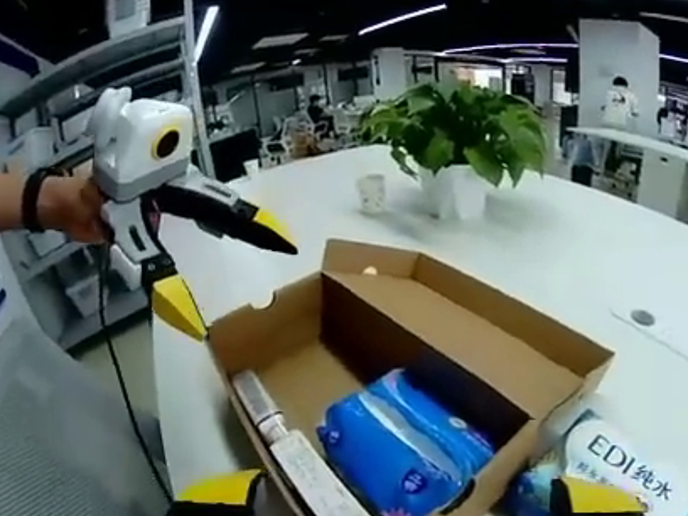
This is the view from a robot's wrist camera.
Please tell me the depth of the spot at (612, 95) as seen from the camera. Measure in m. 3.659 m
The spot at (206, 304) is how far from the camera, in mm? 581 mm
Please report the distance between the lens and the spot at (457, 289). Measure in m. 0.432 m
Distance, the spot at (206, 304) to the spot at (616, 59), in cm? 588.3 cm
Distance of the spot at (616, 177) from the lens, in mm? 3164 mm
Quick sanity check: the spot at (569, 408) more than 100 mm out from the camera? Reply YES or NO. YES
